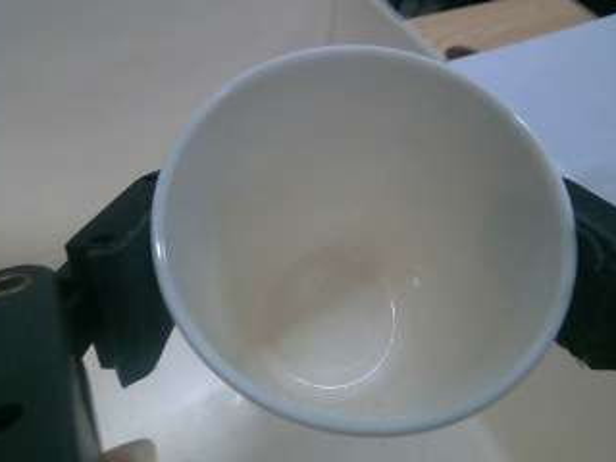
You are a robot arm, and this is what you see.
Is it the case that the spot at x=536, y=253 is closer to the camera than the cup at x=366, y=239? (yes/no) yes
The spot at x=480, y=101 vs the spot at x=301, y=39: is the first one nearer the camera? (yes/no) yes
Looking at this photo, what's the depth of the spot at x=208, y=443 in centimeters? 20.1cm
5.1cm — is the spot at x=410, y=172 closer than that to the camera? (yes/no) no
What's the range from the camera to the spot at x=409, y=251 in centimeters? 12.5cm
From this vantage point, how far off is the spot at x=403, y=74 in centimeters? 9.5cm
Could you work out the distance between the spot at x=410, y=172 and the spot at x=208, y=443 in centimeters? 16.6cm
